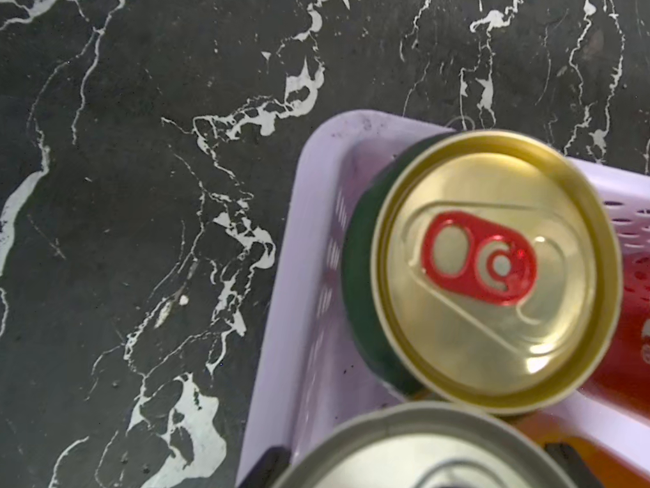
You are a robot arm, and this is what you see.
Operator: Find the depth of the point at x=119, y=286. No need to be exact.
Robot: Roughly 205mm
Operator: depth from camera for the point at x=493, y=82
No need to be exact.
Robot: Roughly 205mm
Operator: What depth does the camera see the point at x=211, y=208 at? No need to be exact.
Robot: Roughly 206mm
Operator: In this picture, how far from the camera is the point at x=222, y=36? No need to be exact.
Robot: Roughly 212mm
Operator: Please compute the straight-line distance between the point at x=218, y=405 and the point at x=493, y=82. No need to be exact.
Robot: Roughly 191mm
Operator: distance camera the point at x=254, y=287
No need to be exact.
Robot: Roughly 202mm
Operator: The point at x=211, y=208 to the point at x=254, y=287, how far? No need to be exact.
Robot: Roughly 38mm
